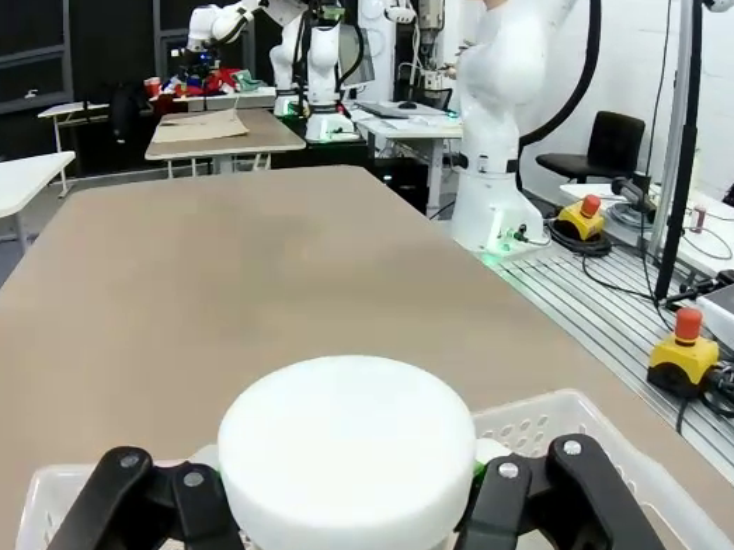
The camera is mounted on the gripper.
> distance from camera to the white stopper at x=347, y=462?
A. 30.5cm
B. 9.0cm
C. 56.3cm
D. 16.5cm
B
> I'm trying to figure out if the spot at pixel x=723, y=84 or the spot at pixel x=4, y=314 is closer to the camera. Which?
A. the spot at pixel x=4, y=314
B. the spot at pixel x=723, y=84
A
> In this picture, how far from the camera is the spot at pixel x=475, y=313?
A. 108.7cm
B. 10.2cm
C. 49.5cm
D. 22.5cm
C
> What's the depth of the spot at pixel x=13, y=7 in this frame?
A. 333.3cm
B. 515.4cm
A
